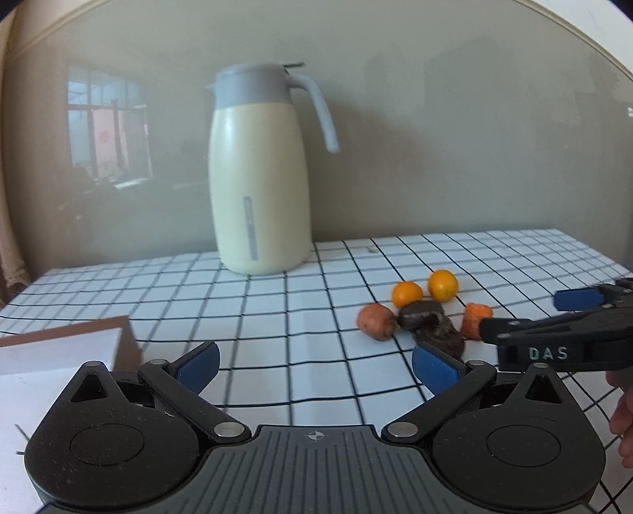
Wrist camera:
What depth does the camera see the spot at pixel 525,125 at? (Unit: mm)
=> Along the camera's viewing axis, the spot at pixel 525,125 is 444 millimeters out.
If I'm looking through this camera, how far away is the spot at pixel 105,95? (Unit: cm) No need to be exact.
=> The distance from the camera to the spot at pixel 105,95 is 36 centimeters.
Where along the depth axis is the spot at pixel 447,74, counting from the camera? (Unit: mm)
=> Looking through the camera, the spot at pixel 447,74 is about 403 millimeters away.
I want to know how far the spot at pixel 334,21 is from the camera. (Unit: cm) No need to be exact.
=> The spot at pixel 334,21 is at a depth of 36 centimeters.
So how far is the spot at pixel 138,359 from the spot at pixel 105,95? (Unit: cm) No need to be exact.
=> The spot at pixel 138,359 and the spot at pixel 105,95 are 47 centimeters apart.
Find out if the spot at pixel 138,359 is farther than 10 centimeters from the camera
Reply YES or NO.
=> YES.
